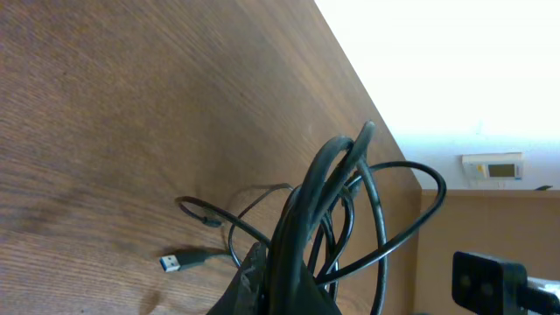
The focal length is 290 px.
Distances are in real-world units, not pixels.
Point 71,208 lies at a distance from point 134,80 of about 10.3 centimetres.
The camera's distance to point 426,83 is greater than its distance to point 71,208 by 36.7 centimetres.
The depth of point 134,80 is 22.0 centimetres.
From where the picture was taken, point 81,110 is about 19.2 centimetres away.
